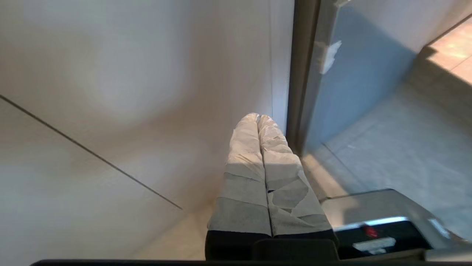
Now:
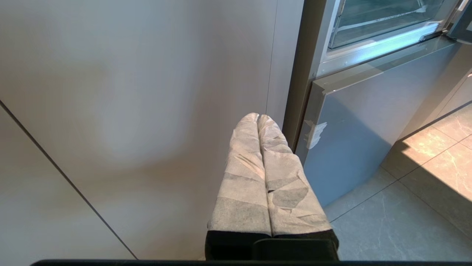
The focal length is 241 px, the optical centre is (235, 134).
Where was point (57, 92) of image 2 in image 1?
[30, 58]
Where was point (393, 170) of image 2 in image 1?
[416, 80]
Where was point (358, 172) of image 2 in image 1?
[377, 89]
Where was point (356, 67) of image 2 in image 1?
out of view
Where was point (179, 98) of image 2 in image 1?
[168, 40]
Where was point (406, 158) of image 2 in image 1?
[431, 65]
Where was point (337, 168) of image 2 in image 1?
[355, 88]
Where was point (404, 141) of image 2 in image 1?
[431, 45]
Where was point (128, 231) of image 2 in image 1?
[153, 180]
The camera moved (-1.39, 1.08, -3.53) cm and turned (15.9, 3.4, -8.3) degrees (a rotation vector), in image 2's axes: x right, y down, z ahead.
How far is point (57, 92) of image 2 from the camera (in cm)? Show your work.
In image 1: (30, 58)
Lens distortion: small
Without the rotation = (30, 58) rotated by (-15.9, -3.4, 8.3) degrees = (27, 96)
Disparity in x = 27 - 57 = -30 px
Pixels from centre = 27 - 235 = -208 px
Depth = (focal length * move right - pixels from centre * move ahead) / disparity = (241 * (-1.39) - (-208) * (-3.53)) / (-30) = (-334.99 - 734.24) / (-30) = -1069.23 / (-30) = 35.6 cm
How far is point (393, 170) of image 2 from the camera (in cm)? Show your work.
In image 1: (416, 80)
Lens distortion: small
Without the rotation = (416, 80) rotated by (-15.9, -3.4, 8.3) degrees = (394, 173)
Disparity in y = 173 - 170 = 3 px, too small to triangulate
Depth ≈ 138.4 cm
